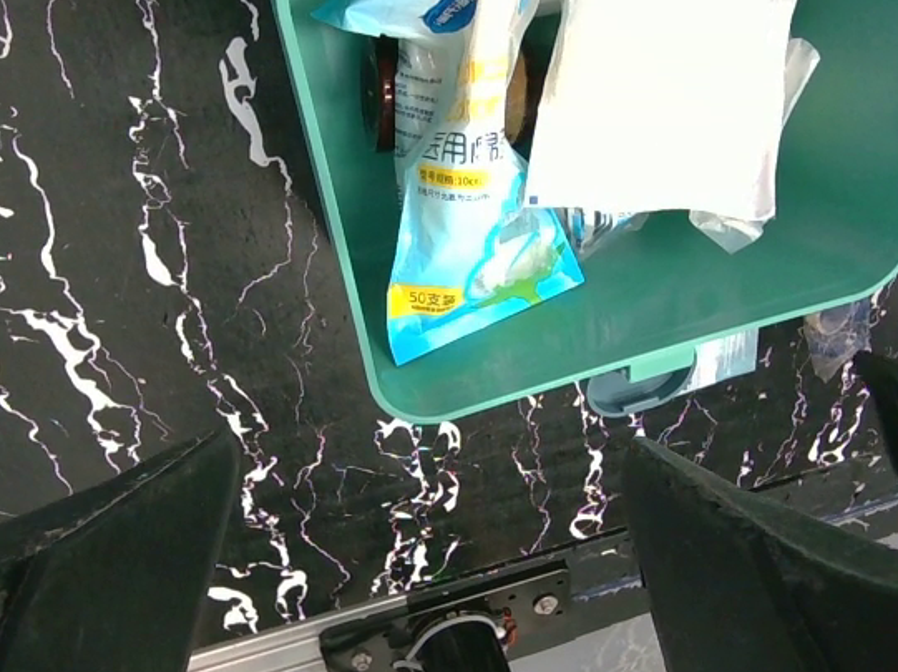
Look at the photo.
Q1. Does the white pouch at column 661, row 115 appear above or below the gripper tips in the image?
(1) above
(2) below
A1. 1

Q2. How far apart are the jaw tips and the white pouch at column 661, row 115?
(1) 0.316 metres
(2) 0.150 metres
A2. 2

